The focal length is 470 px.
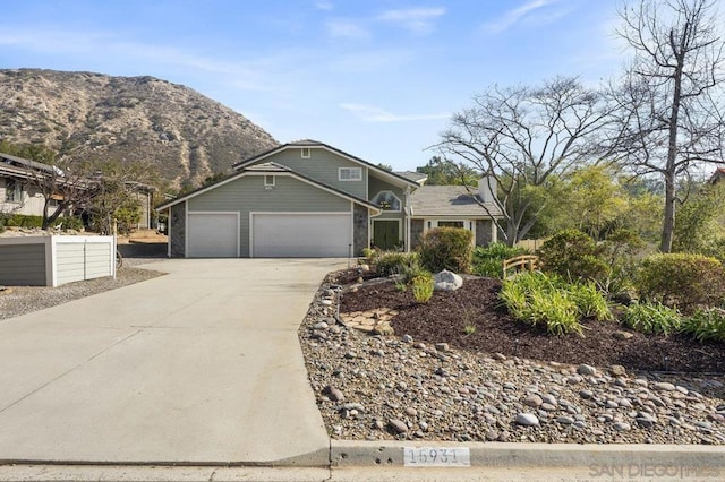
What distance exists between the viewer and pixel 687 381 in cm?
477

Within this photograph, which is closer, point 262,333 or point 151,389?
point 151,389

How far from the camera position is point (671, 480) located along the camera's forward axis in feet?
10.6

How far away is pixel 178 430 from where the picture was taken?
3.65m

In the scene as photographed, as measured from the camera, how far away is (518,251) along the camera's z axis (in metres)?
15.9

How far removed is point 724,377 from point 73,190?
2362cm

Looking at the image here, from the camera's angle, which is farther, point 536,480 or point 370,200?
point 370,200

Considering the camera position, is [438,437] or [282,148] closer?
[438,437]

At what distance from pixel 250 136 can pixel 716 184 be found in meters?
67.5

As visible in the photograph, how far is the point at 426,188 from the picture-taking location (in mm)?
30734

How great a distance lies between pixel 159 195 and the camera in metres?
38.4

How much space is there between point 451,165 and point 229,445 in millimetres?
26109

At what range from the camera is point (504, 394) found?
4301 millimetres

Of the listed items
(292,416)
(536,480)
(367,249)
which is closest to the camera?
(536,480)

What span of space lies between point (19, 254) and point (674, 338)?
13.0 metres

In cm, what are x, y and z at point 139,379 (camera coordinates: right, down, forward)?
(-225, 140, 470)

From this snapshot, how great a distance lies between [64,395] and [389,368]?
3117mm

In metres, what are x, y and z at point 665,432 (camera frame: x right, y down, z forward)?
(2.41, 1.53, 3.70)

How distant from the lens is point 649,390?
450 cm

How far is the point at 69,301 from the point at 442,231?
7.81 meters

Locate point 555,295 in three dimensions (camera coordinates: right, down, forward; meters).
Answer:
(2.76, 0.78, 6.65)

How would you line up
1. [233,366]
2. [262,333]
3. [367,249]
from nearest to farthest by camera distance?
[233,366], [262,333], [367,249]

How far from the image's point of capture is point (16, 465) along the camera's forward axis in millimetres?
3240
